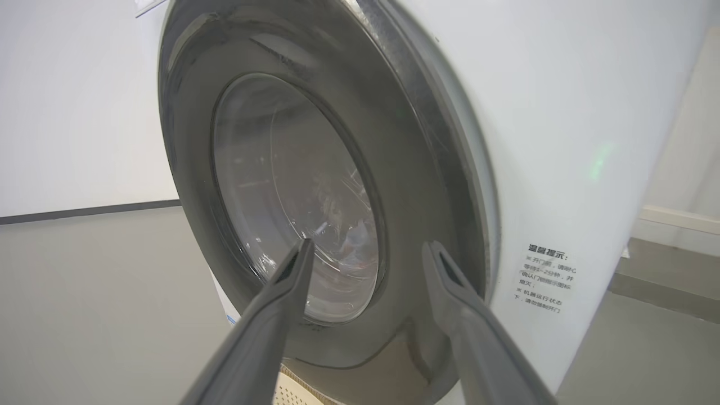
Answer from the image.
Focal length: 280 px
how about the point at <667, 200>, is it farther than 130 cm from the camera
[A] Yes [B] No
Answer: B
